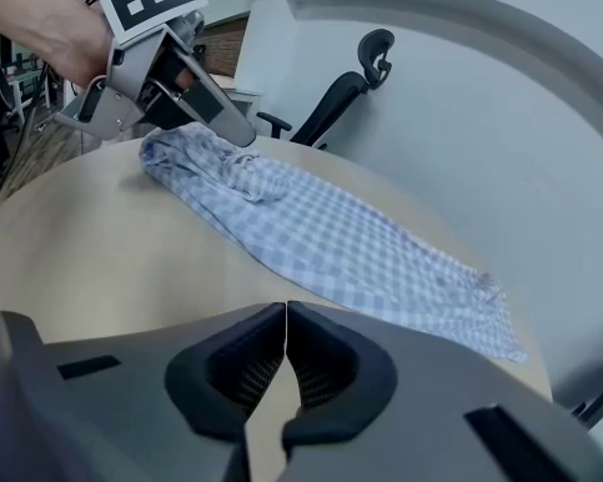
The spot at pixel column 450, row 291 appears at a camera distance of 26 cm.
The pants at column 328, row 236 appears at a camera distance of 25 cm.
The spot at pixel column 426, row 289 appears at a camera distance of 24 cm.
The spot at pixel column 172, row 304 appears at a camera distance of 13 cm.
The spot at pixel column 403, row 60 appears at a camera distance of 55 cm.
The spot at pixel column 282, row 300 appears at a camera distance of 16 cm.
